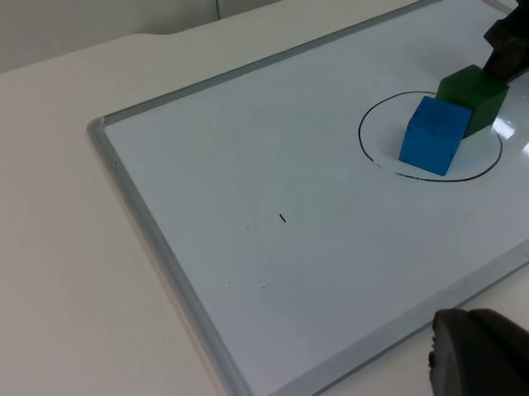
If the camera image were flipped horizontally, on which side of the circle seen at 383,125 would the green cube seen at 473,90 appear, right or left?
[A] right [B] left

[B] left

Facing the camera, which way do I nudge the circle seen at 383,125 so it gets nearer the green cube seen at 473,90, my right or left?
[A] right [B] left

[B] left

